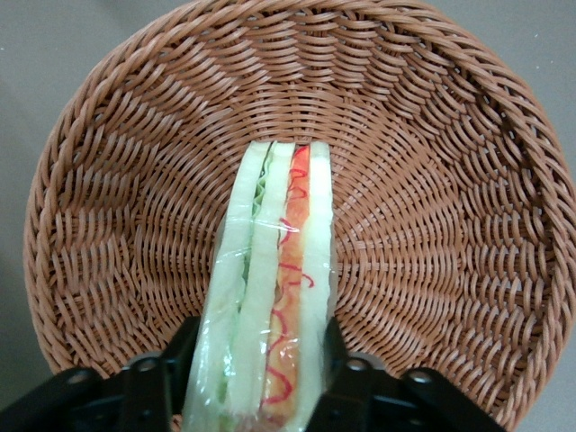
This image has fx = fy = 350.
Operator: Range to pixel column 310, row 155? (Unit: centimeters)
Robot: 18.6 cm
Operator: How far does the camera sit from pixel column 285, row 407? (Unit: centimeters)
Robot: 12.4 cm
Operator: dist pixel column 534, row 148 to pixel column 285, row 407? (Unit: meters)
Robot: 0.167 m
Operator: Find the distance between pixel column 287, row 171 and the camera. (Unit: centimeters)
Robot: 17.8 cm
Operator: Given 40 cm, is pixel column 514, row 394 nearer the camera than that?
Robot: Yes
